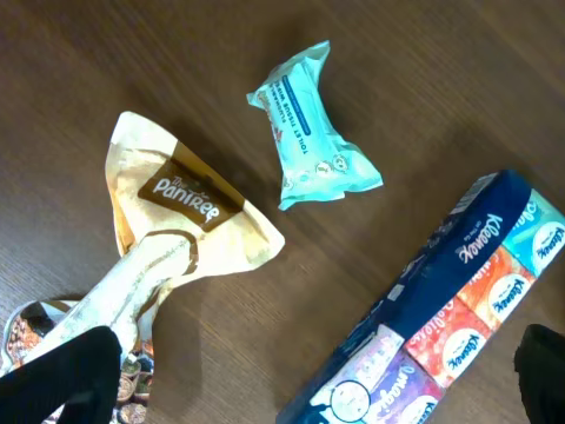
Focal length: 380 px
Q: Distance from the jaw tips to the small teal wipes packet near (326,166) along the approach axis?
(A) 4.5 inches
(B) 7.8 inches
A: (B)
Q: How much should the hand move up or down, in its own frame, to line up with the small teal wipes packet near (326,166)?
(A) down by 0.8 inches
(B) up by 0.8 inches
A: (A)
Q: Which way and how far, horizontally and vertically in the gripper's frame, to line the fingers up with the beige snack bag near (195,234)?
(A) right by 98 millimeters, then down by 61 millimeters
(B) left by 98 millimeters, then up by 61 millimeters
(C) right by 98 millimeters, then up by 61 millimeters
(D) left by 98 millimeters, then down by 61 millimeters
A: (D)
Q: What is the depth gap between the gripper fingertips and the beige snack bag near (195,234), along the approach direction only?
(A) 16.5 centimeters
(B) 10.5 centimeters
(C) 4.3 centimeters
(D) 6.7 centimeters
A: (A)
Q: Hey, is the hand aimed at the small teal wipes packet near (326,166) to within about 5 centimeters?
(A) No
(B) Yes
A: (B)
